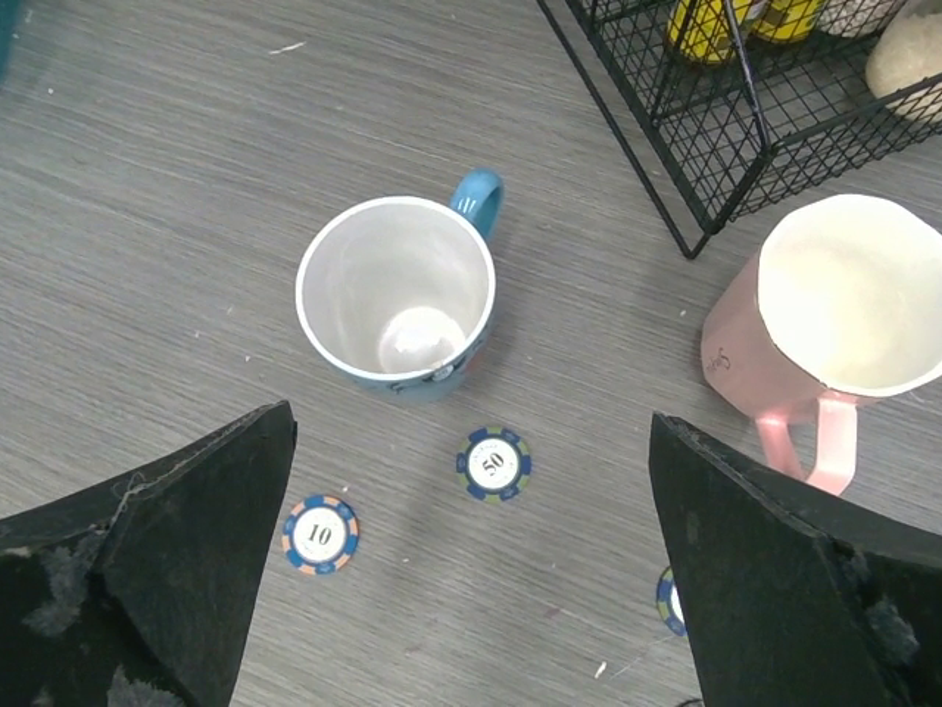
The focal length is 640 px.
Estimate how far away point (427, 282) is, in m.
0.33
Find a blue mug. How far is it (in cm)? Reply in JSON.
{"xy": [396, 268], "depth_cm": 32.0}
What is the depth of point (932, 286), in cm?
24.9
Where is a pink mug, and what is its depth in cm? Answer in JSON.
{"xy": [838, 320], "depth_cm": 27.3}
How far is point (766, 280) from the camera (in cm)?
24.8
